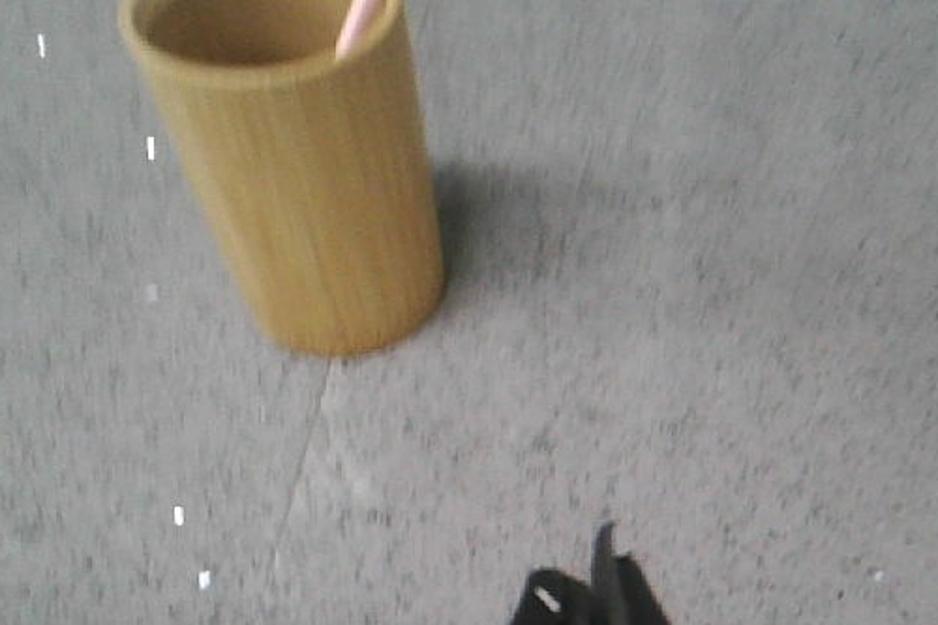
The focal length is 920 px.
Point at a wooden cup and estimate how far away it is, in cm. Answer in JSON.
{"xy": [299, 143], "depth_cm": 27.2}
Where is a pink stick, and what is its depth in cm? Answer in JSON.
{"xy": [357, 12], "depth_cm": 27.8}
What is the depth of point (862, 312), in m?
0.370
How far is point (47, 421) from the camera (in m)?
0.340
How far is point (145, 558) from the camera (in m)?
0.309
